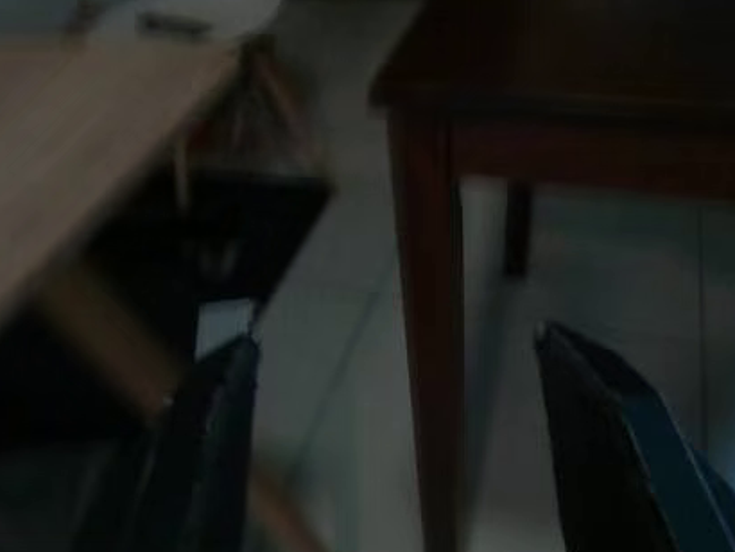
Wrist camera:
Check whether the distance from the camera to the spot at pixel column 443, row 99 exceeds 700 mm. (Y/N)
N

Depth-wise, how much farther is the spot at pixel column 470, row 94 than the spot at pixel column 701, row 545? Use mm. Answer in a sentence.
The difference in camera distance, the spot at pixel column 470, row 94 minus the spot at pixel column 701, row 545, is 364 mm.

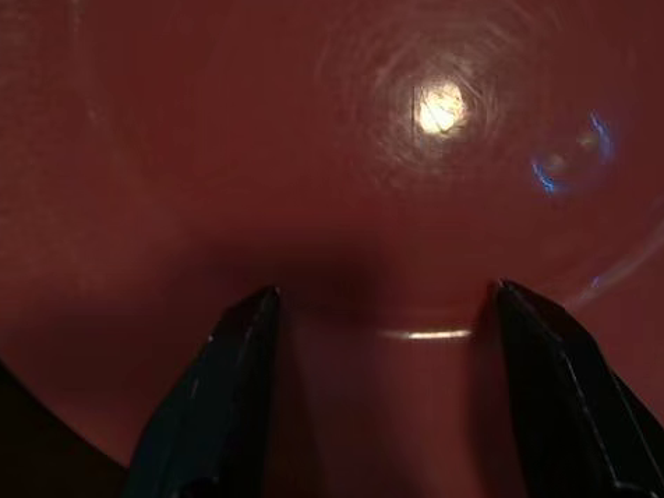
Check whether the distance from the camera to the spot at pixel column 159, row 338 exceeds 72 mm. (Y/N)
Y

